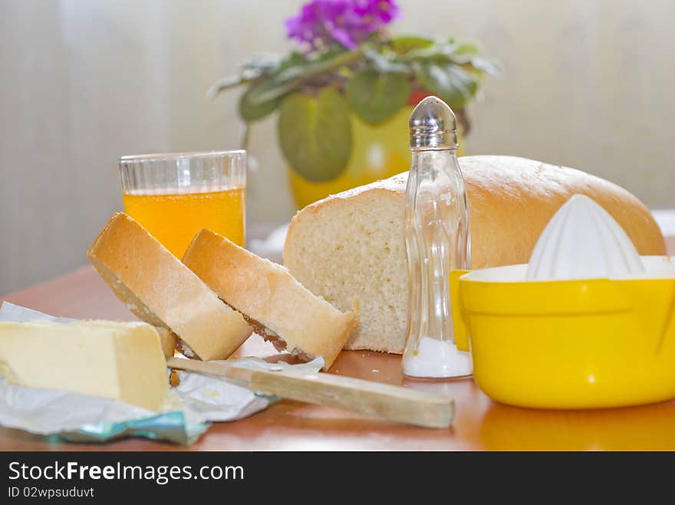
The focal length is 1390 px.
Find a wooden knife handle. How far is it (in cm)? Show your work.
Pixel: (339, 392)
Edges: (169, 362), (452, 413)
Size in the image = sqrt((452 - 169)**2 + (413 - 362)**2) = 288 px
Actual size ~ 11.3 cm
Depth = focal length * actual size / size in the image = 1390 * 11.3 / 288 = 54.5 cm
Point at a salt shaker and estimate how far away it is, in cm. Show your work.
Pixel: (435, 241)
Edges: (432, 377), (435, 96)
Size in the image = sqrt((435 - 432)**2 + (377 - 96)**2) = 281 px
Actual size ~ 12.9 cm
Depth = focal length * actual size / size in the image = 1390 * 12.9 / 281 = 63.8 cm
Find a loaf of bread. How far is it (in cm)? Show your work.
Pixel: (498, 235)
Edges: (290, 269), (624, 189)
Size in the image = sqrt((624 - 290)**2 + (269 - 189)**2) = 343 px
Actual size ~ 18.0 cm
Depth = focal length * actual size / size in the image = 1390 * 18.0 / 343 = 72.9 cm
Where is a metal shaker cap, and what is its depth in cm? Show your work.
Pixel: (432, 126)
Edges: (429, 96), (436, 149)
Size in the image = sqrt((436 - 429)**2 + (149 - 96)**2) = 53 px
Actual size ~ 2.4 cm
Depth = focal length * actual size / size in the image = 1390 * 2.4 / 53 = 62.9 cm
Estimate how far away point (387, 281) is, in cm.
71.8
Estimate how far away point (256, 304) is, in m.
0.653
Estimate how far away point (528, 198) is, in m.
0.731
